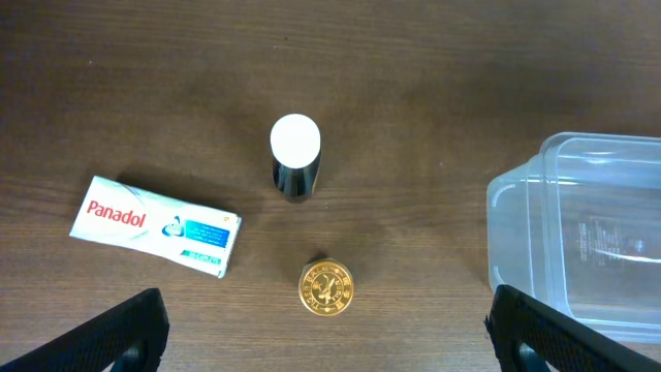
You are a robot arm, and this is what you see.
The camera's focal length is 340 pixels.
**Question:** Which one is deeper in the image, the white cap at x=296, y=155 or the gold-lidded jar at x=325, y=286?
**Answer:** the gold-lidded jar

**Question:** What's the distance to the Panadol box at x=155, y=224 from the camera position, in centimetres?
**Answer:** 26.0 cm

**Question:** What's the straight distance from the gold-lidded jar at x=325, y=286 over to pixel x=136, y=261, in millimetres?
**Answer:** 168 mm

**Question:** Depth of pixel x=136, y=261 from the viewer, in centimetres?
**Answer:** 28.5 cm

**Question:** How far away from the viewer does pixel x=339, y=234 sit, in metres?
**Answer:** 0.302 m

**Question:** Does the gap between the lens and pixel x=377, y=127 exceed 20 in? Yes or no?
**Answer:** no

